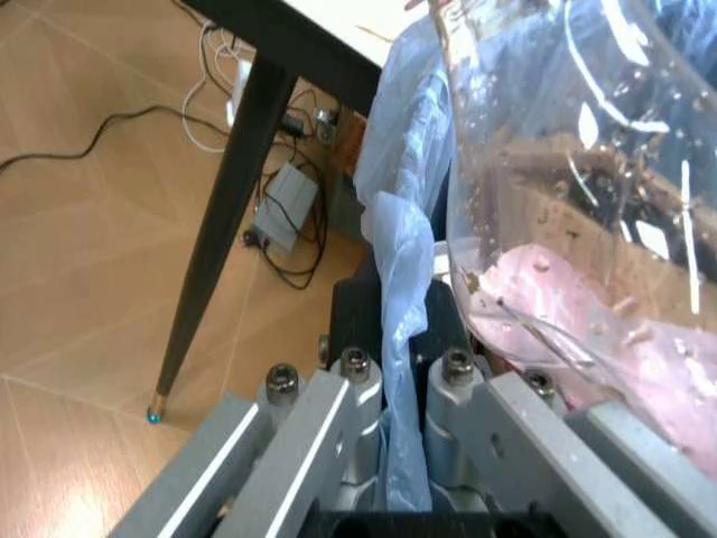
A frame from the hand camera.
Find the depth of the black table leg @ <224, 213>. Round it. 18 inches
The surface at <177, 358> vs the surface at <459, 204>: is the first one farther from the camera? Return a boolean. true
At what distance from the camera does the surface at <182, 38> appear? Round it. 52 inches
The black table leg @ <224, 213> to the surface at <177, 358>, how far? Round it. 11 inches
